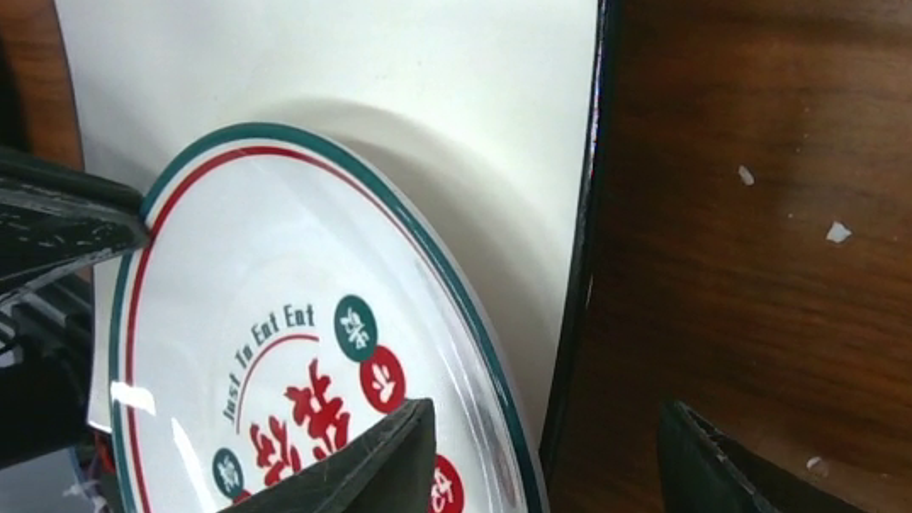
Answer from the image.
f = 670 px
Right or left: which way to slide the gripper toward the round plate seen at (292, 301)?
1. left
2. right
1
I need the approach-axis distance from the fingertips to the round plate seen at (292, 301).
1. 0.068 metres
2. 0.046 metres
2
